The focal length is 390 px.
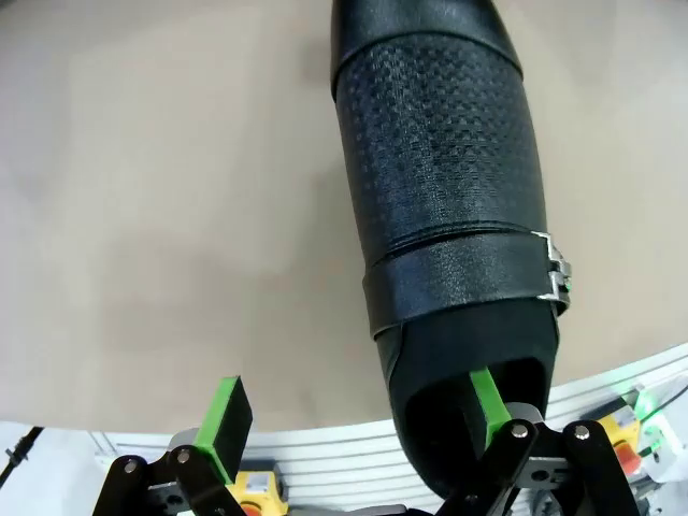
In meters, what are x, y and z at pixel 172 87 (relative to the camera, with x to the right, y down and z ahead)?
(-0.088, -0.088, 0.166)

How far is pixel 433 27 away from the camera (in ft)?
0.396

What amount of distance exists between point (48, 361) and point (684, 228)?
0.480m

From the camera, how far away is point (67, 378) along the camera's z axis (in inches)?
9.58

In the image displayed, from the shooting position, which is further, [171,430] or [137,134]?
[171,430]

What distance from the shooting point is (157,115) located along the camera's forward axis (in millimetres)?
171

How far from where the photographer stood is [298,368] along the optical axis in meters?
0.231

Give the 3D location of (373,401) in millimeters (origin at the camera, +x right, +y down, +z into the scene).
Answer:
(16, 89, 243)

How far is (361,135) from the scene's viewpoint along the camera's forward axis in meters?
0.132

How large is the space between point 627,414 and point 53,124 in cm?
65.6

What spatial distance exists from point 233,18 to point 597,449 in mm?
217

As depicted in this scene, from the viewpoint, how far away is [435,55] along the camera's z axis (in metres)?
0.121

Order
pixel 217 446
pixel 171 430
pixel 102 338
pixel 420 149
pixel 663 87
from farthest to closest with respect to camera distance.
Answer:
pixel 171 430 > pixel 102 338 > pixel 663 87 > pixel 420 149 > pixel 217 446

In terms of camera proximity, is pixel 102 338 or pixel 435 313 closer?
pixel 435 313

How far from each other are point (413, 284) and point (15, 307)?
0.964 ft

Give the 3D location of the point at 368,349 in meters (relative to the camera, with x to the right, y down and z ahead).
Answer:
(0.011, 0.050, 0.226)

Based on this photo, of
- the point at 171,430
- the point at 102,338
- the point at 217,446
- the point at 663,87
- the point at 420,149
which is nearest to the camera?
the point at 217,446

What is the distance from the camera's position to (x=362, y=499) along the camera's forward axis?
0.507 metres

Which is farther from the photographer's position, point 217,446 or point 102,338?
point 102,338

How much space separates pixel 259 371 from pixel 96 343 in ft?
0.396

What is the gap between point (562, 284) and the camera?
12.2cm

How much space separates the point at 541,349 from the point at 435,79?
0.096 metres

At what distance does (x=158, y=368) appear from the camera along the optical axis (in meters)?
0.234
